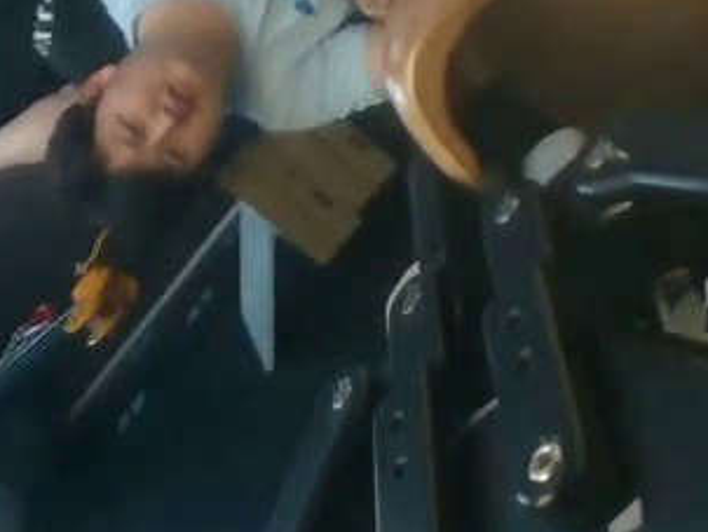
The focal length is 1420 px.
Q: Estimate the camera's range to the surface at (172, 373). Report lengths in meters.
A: 3.72 m
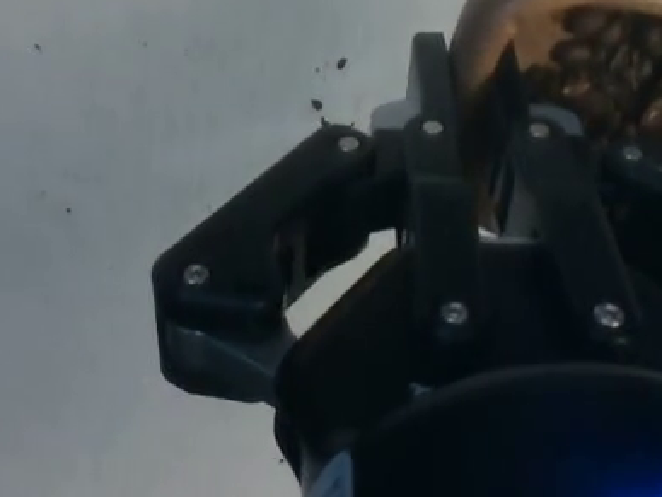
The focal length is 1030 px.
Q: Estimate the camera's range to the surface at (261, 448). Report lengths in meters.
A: 0.53 m
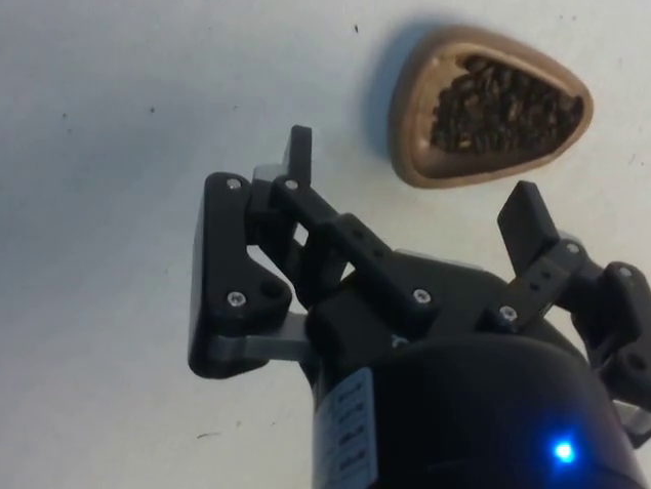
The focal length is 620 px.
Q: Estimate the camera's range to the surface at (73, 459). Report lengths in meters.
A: 0.44 m
